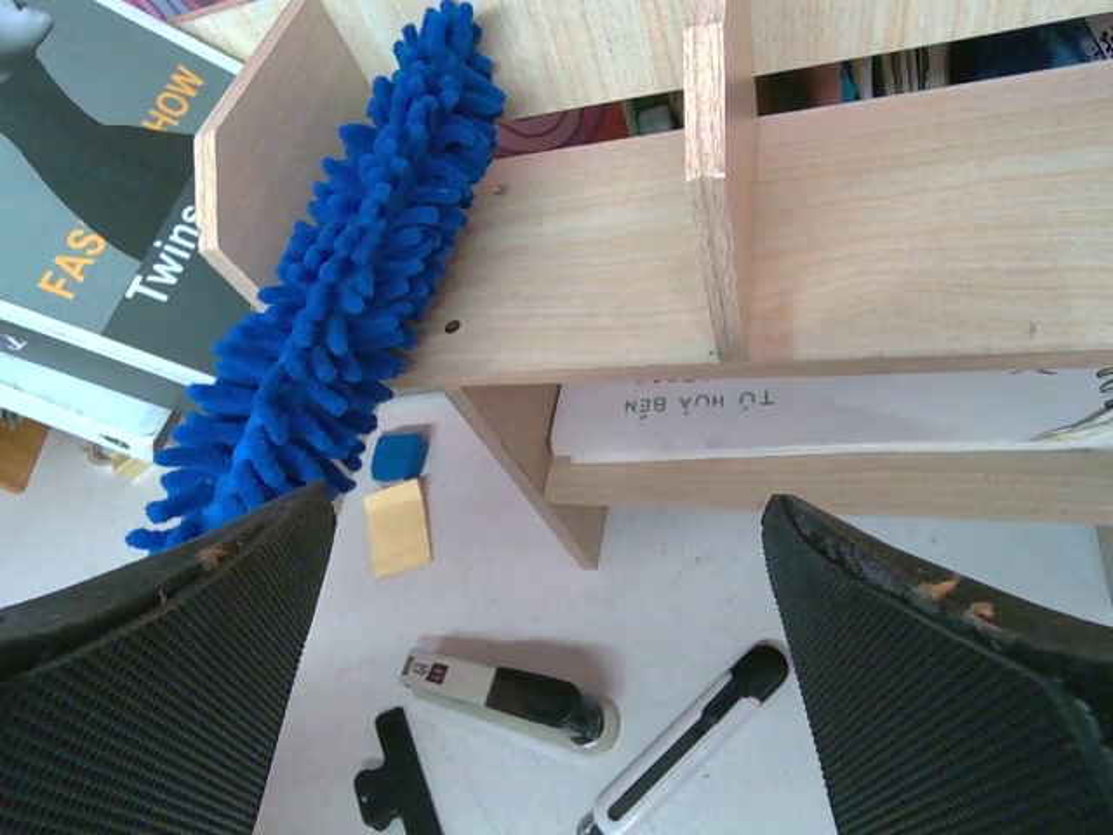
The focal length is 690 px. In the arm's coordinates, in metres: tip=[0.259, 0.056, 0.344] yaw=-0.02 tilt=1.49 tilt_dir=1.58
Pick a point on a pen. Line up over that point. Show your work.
Pen: at (717, 714)
Spot straight below the gripper: (733, 759)
Gap right in the image ≈ -0.005 m
Gap up in the image ≈ 0.024 m
Image right, in the arm's axes = (cos(yaw), sin(yaw)) = (cos(-0.02), sin(-0.02)) = (1.000, -0.020)
Image up, in the arm's axes = (-sin(yaw), cos(yaw)) = (0.020, 1.000)
Move = gap right × image right + gap up × image up = -0.005 × (1.000, -0.020) + 0.024 × (0.020, 1.000) = (-0.005, 0.024) m
Target = tip + move = (0.259, 0.056) + (-0.005, 0.024) = (0.254, 0.080) m
Length of the move = √((-0.005)² + 0.024²) = 0.025 m
Lined up before moving (within 0.02 m)? 0.025 ≥ 0.02, so no
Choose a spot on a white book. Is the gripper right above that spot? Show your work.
White book: at (110, 418)
Spot straight below the gripper: (733, 759)
Gap right in the image ≈ -0.228 m
Gap up in the image ≈ 0.104 m
Image right, in the arm's axes = (cos(yaw), sin(yaw)) = (cos(-0.02), sin(-0.02)) = (1.000, -0.020)
Image up, in the arm's axes = (-sin(yaw), cos(yaw)) = (0.020, 1.000)
Move = gap right × image right + gap up × image up = -0.228 × (1.000, -0.020) + 0.104 × (0.020, 1.000) = (-0.226, 0.109) m
Target = tip + move = (0.259, 0.056) + (-0.226, 0.109) = (0.033, 0.165) m
Length of the move = √((-0.226)² + 0.109²) = 0.251 m
Lined up (within 0.02 m)? 0.251 ≥ 0.02, so no
